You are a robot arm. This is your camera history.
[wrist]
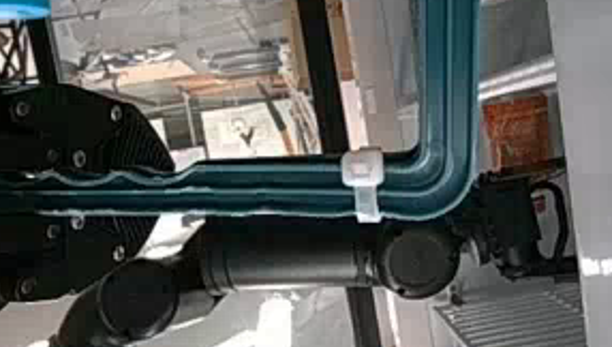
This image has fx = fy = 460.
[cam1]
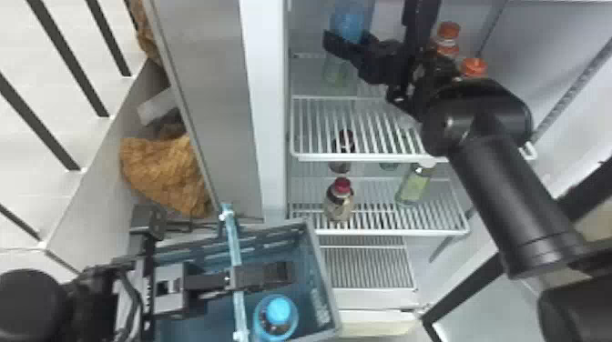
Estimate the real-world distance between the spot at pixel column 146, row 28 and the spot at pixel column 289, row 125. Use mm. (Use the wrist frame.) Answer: 295
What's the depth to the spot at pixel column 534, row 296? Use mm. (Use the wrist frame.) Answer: 626
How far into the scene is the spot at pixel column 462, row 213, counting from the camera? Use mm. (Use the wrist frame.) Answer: 415
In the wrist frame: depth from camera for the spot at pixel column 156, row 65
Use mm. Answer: 780
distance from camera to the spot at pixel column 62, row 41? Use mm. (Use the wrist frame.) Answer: 823
